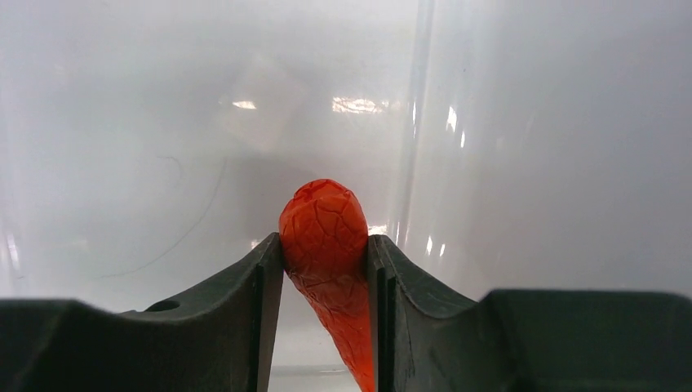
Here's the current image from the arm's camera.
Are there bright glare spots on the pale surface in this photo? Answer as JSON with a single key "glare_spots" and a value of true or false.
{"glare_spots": true}

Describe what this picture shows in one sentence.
Two black gripper fingers are on either side of a tapered red-orange object, above a pale, shiny surface.

Is it point (130, 60) or point (232, 355) that's farther from the camera?
point (130, 60)

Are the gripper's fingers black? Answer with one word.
Yes

The red-orange toy pepper at (328, 237) — depth? (Unit: millimeters)
130 millimeters

